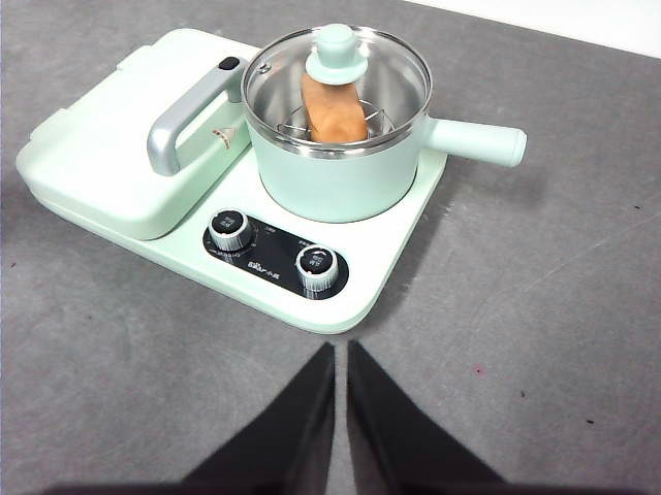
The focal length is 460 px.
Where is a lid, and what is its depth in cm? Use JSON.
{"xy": [337, 77], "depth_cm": 36.2}
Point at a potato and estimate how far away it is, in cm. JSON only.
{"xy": [333, 110], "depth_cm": 38.1}
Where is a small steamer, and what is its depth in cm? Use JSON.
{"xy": [347, 175], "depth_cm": 36.2}
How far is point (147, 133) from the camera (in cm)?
43.2
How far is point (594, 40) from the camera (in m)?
0.657
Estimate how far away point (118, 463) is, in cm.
35.4
